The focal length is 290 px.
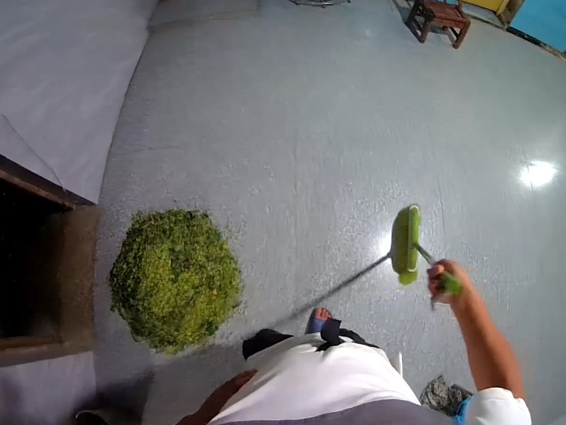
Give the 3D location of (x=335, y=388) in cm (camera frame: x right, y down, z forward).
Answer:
(6.1, 20.2, 29.0)

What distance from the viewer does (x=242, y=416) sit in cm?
25.4

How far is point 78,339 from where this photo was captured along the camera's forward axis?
4.448 ft

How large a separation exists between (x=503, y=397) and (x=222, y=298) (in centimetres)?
130.5

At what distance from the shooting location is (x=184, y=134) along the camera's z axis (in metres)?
1.67

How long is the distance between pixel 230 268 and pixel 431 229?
1.08 metres

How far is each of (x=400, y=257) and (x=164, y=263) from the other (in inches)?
44.28

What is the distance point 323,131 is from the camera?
62.37 inches

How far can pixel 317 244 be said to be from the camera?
1.46m

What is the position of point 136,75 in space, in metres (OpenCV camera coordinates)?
(-1.103, -1.064, 1.842)

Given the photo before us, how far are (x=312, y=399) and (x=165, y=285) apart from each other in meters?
1.10

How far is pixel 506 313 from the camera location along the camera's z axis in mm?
1323

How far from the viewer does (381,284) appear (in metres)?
1.38

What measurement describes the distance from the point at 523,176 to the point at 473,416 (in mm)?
2064

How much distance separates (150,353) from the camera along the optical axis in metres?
1.32

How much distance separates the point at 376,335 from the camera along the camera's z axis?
1299 mm

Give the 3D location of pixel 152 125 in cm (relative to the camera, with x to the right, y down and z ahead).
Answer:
(-83.4, -57.6, 169.6)
